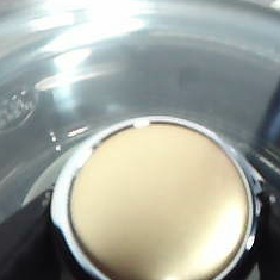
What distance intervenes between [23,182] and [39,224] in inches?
4.54

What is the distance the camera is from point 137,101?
22.3cm

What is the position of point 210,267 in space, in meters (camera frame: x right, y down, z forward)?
(0.013, 0.023, 0.100)

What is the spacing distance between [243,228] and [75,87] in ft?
0.424

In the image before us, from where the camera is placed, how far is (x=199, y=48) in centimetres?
21.4

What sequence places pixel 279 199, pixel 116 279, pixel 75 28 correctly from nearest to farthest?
pixel 116 279 < pixel 279 199 < pixel 75 28

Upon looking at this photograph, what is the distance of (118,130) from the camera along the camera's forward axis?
0.114 metres

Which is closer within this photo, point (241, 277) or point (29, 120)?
point (241, 277)

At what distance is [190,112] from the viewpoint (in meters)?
0.223

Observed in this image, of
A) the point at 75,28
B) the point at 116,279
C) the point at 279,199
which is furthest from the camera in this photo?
the point at 75,28

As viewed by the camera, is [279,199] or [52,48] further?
[52,48]

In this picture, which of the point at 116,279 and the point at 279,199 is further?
the point at 279,199

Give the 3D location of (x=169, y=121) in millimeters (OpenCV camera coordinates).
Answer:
(6, -4, 115)

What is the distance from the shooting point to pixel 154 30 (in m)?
0.212

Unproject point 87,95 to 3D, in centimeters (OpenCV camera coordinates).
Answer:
(-2.1, -1.8, 22.0)

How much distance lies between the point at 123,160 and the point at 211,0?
12.0cm

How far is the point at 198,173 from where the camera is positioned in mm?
108

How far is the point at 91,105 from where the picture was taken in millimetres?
221

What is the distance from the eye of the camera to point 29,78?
0.213 metres

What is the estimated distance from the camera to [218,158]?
110 mm

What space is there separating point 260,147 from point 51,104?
0.287 feet
